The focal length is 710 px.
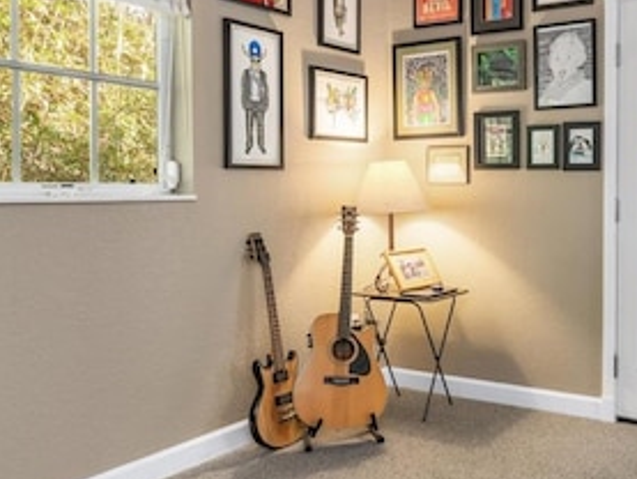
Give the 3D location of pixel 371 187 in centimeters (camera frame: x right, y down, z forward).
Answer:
(27, -25, 347)

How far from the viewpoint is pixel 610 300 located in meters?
3.18

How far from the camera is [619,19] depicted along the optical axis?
3047 mm

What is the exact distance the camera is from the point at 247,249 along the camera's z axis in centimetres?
326

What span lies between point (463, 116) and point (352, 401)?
1.53 meters

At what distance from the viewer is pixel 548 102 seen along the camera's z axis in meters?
3.30

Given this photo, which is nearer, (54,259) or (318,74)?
(54,259)

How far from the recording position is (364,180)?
11.6 ft

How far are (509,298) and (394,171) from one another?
871mm

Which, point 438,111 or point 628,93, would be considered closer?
point 628,93

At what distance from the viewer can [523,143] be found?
3412 mm

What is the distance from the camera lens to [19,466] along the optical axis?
2625mm

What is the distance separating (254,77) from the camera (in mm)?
3202

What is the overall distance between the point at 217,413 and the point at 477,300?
1.36m

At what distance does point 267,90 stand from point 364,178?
2.19 ft

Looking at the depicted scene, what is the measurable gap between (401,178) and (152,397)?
1425 mm

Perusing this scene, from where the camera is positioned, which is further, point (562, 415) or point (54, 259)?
point (562, 415)

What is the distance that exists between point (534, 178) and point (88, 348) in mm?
2059

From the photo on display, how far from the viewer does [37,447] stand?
267 cm

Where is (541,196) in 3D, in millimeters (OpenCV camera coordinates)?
(1104, -206, 3386)

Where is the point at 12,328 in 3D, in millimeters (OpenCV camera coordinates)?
(-935, 267, 2568)
